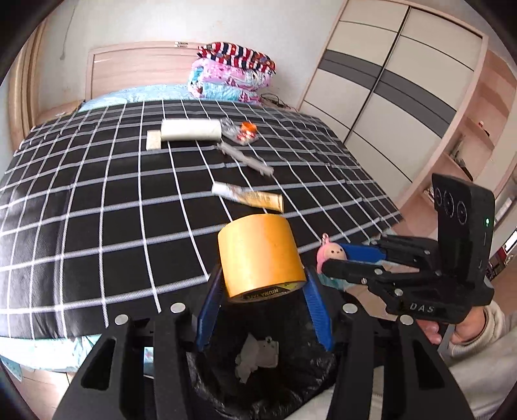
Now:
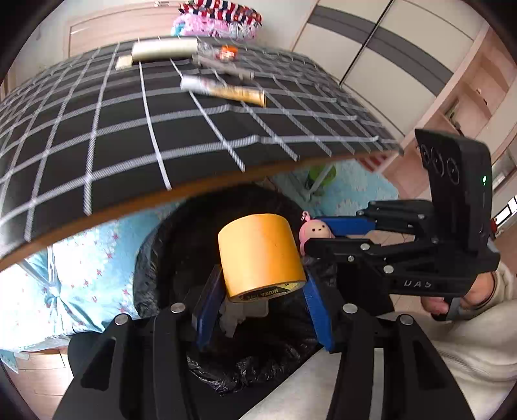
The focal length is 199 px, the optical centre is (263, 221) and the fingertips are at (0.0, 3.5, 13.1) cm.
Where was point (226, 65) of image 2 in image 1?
[247, 155]
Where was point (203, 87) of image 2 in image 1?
[232, 195]
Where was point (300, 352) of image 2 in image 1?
[301, 397]
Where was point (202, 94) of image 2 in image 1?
[230, 200]
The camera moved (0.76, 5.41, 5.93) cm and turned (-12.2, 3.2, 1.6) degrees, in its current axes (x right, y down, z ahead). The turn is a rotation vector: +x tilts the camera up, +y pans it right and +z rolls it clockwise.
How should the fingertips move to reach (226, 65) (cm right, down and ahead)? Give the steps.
In image 1: (247, 155)
Lens distortion: too large to triangulate
Estimated depth ≈ 20.1 cm
Right of the camera ≈ -5.0 cm
Down from the camera ≈ -20.8 cm
From the fingertips = (right, down, depth) - fingertips = (-5.0, -20.8, 20.1) - (0.0, 3.5, 13.1) = (-5.0, -24.3, 7.0) cm
If I closed now, would that point be between the fingertips? no
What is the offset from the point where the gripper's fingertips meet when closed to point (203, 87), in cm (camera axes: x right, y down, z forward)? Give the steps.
In image 1: (232, 195)
Lens distortion: too large to triangulate
Estimated depth ≈ 15.6 cm
Right of the camera ≈ -5.9 cm
Down from the camera ≈ -13.0 cm
From the fingertips = (right, down, depth) - fingertips = (-5.9, -13.0, 15.6) - (0.0, 3.5, 13.1) = (-5.9, -16.5, 2.5) cm
If I closed now, would that point be between the fingertips? no
